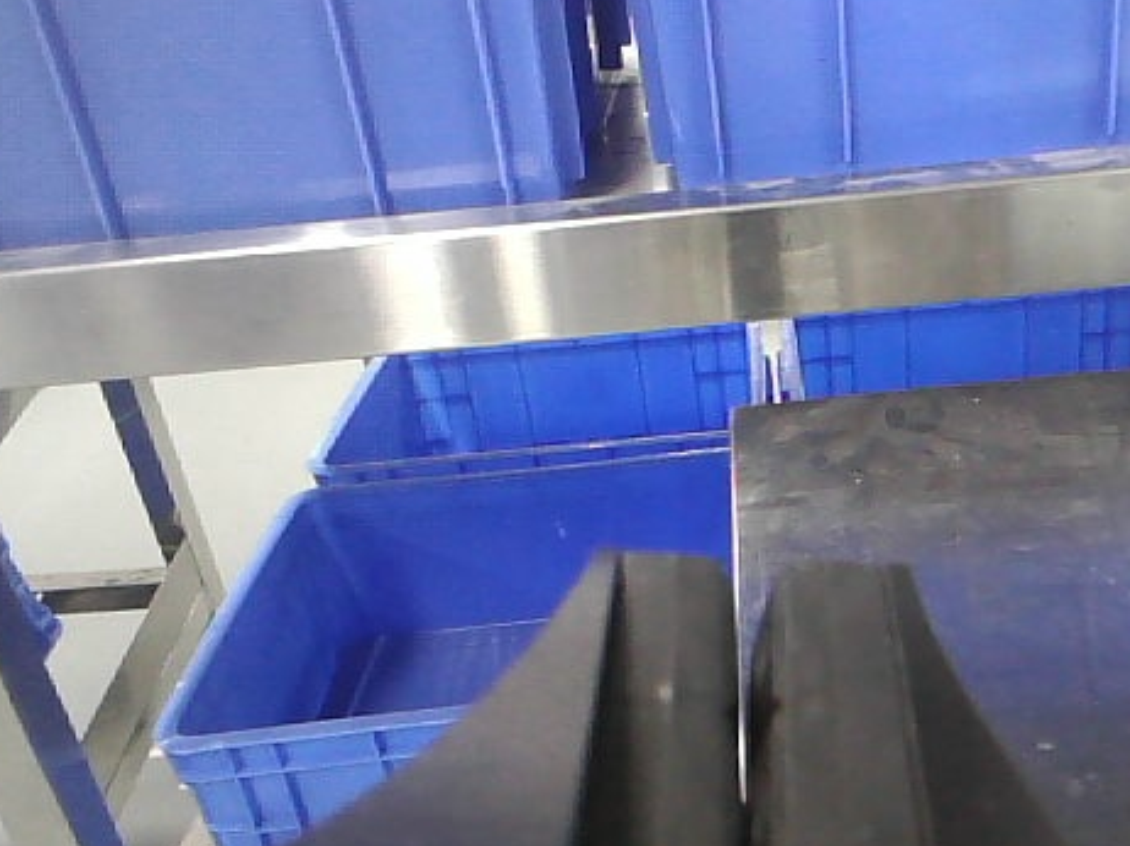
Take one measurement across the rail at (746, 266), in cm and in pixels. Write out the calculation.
True span: about 5.6 cm
Edge pixels: (740, 204), (751, 318)
Span in the image = sqrt((751 - 740)^2 + (318 - 204)^2) = 115 px
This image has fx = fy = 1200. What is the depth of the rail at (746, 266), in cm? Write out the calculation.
Depth = focal length * true span / span in the image = 1200 * 5.6 / 115 = 58.4 cm
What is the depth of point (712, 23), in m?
0.58
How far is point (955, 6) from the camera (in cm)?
58.9
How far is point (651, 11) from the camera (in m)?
0.58
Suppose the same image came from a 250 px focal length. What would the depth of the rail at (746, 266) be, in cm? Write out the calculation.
Depth = focal length * true span / span in the image = 250 * 5.6 / 115 = 12.2 cm
